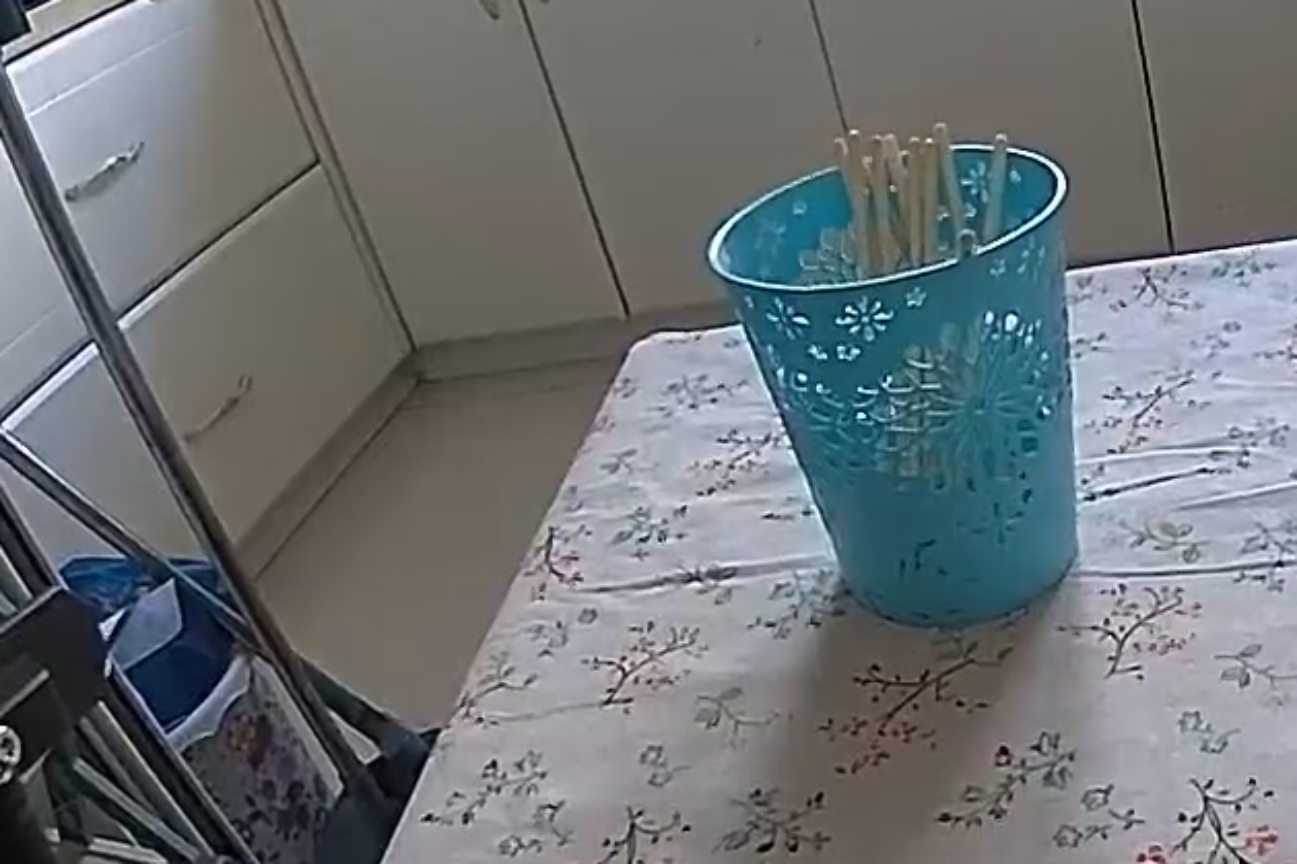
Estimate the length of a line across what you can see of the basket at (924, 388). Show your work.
Actual size ≈ 11.1 cm
Edges: (772, 393), (1071, 382)
Size in the image = √((1071 − 772)² + (393 − 382)²) = 299 px
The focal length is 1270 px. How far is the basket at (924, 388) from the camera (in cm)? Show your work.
Depth = focal length × actual size / size in the image = 1270 × 11.1 / 299 = 47.1 cm
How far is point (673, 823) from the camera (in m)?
0.450
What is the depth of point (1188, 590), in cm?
48.3
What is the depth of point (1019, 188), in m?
0.483
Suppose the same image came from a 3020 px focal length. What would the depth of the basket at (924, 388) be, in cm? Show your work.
Depth = focal length × actual size / size in the image = 3020 × 11.1 / 299 = 112.1 cm
